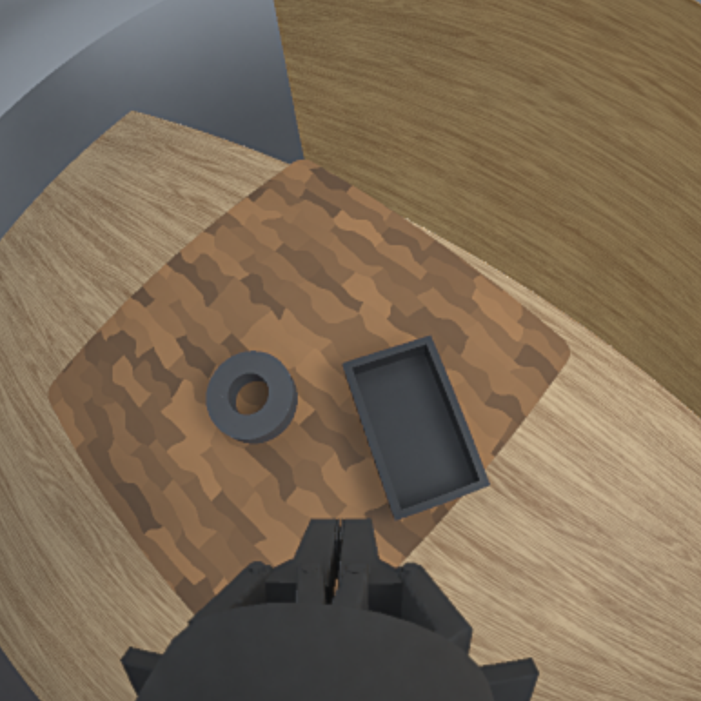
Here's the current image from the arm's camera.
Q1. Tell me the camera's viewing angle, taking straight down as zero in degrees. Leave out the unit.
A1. 23

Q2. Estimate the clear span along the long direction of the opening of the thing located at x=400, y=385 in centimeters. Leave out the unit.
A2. 10.4

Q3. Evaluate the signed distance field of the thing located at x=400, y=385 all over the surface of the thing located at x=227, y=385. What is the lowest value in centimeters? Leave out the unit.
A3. 3.8

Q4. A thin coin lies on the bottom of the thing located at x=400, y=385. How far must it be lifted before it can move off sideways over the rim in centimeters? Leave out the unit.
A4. 1.7

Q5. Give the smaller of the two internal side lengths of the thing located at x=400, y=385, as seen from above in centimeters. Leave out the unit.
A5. 5.7

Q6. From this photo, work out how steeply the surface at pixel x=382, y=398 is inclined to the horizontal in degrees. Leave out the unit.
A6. 0

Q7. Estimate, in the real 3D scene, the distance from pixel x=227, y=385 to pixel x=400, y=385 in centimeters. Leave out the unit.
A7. 12.8

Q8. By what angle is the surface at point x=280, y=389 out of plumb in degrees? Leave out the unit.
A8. 90

